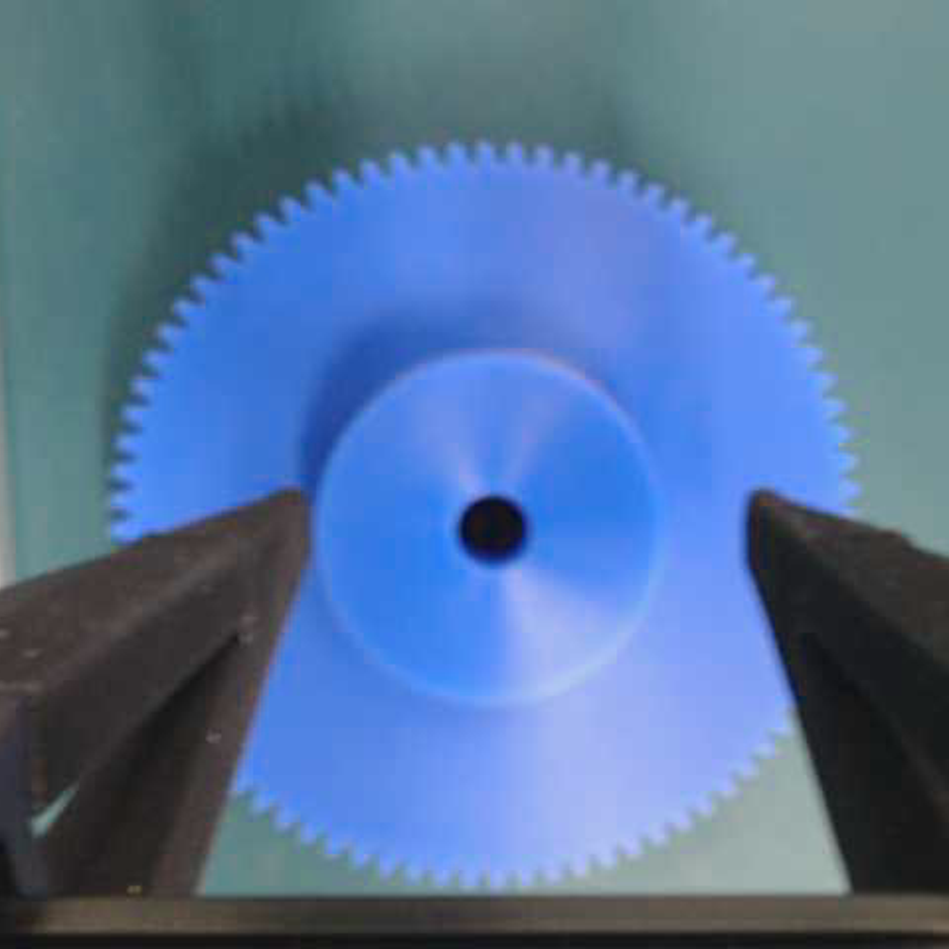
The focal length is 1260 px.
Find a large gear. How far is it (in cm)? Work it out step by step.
Pixel: (491, 526)
Edges: (333, 181), (663, 836)
Apparent size = √((663 - 333)² + (836 - 181)²) = 733 px
True size ≈ 10.4 cm
Depth = focal length · true size / apparent size = 1260 · 10.4 / 733 = 17.9 cm
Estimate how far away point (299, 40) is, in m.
0.179
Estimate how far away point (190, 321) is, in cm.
17.4
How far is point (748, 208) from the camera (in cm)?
18.0
